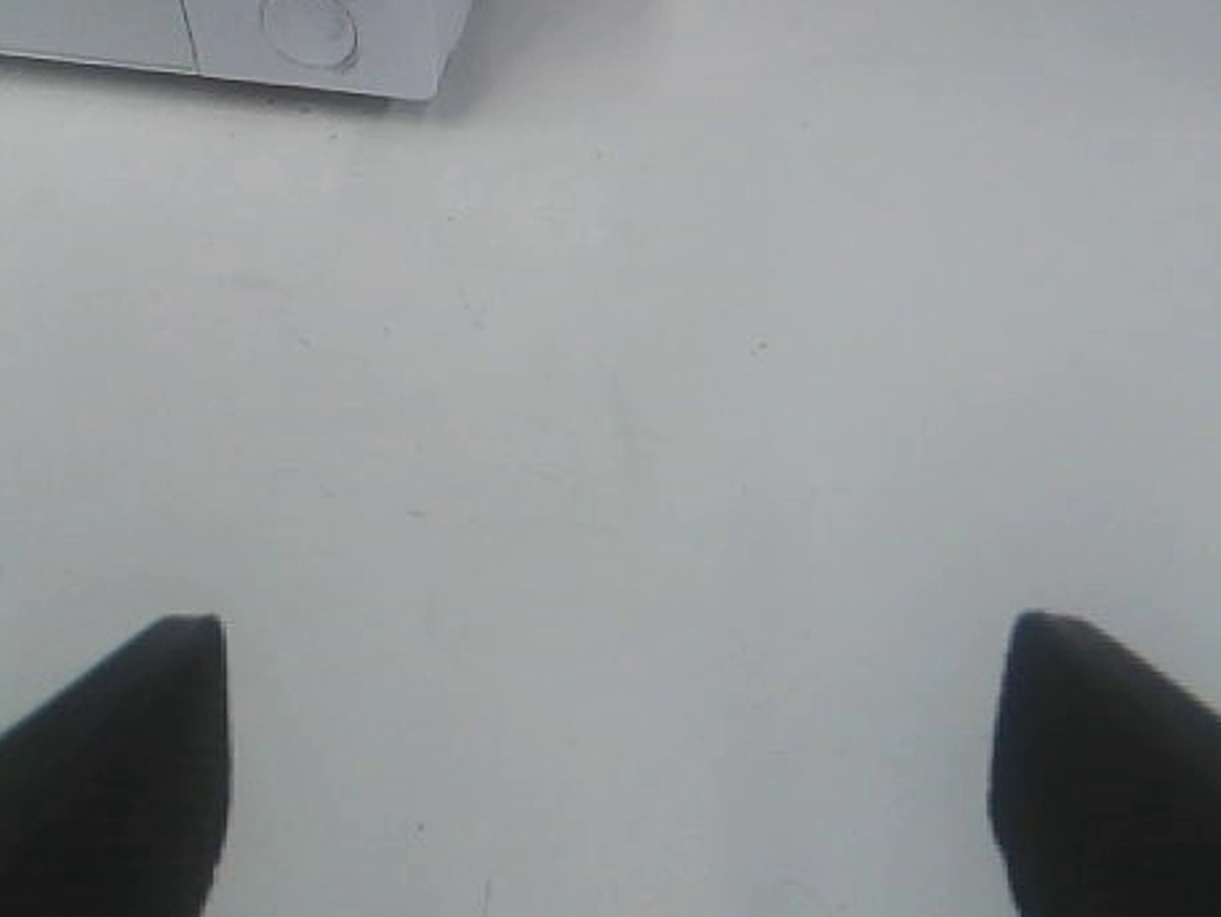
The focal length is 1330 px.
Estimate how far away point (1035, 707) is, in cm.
11.2
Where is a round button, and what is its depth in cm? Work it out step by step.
Pixel: (307, 22)
Endpoints: (262, 27), (355, 27)
Size in the image = 355 - 262 = 93 px
Real size ≈ 3.5 cm
Depth = focal length · real size / size in the image = 1330 · 3.5 / 93 = 50.1 cm
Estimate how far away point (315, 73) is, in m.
0.512
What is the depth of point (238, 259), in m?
0.481
